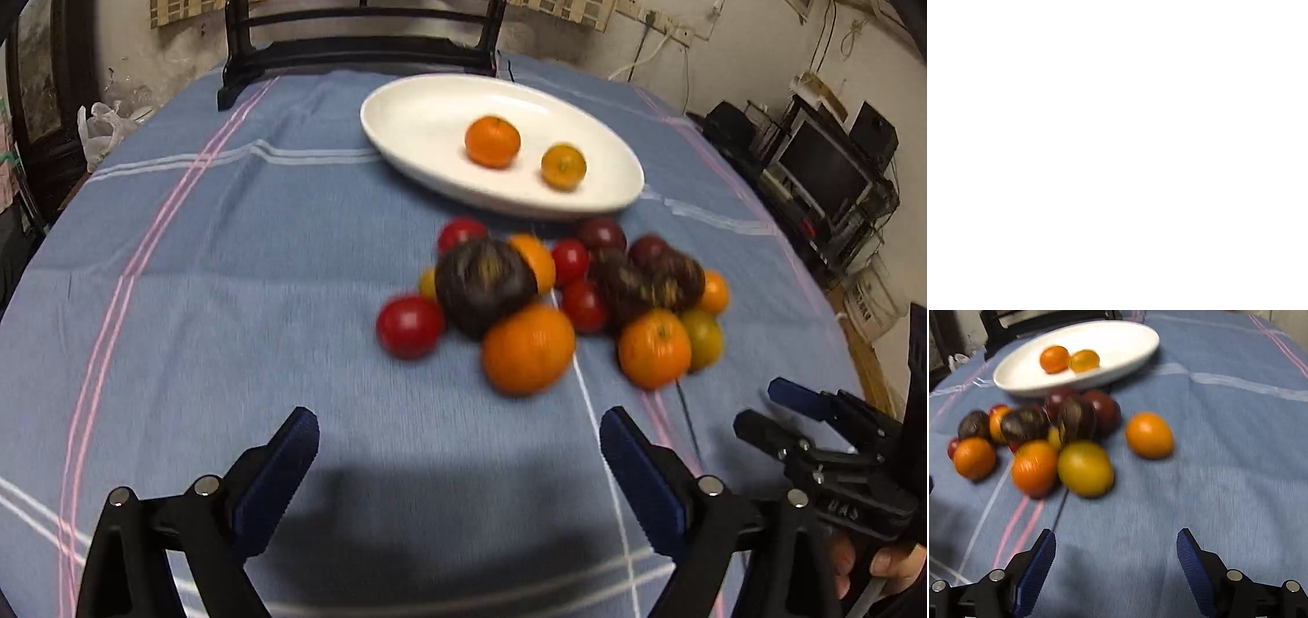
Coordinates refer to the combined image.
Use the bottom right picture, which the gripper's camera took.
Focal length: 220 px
Prompt: the depth at the orange mandarin at (x=1054, y=358)?
Response: 26.8cm

Prompt: the depth at the smaller yellow-orange fruit at (x=1085, y=360)?
Response: 24.5cm

Prompt: the depth at the white plate at (x=1133, y=338)?
Response: 32.2cm

